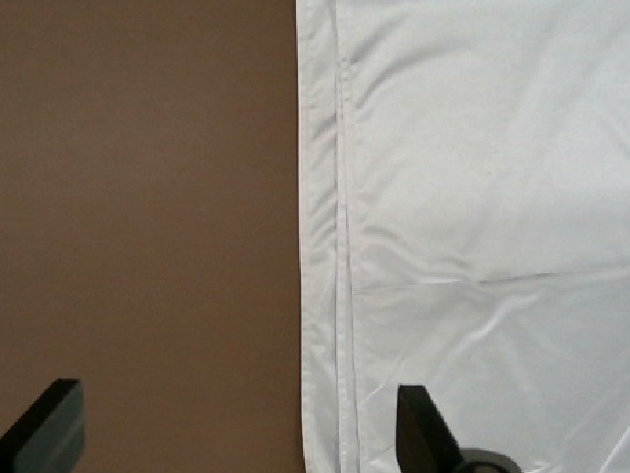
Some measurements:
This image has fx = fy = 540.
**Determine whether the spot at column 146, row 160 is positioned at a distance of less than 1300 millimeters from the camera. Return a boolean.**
True

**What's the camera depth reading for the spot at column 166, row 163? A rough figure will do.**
597 millimeters.

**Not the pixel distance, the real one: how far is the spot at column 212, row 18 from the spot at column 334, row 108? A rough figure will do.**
170 millimeters.

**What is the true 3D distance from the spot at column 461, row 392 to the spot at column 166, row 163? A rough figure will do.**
433 millimeters.

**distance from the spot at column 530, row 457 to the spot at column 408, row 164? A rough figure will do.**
374 millimeters.

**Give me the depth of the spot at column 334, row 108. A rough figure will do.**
599 millimeters.

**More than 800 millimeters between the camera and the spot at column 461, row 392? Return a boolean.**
False

